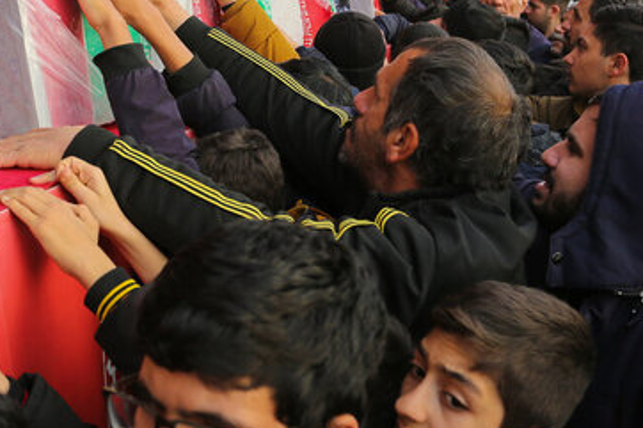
Give me the width of the black beanie hat at pixel (352, 47), please. In meters, please. Round it. Return JSON.
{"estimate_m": 0.2}
Looking at this photo, what's the depth of the black beanie hat at pixel (352, 47)? In meters, please. Round it. Return JSON.
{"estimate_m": 2.7}
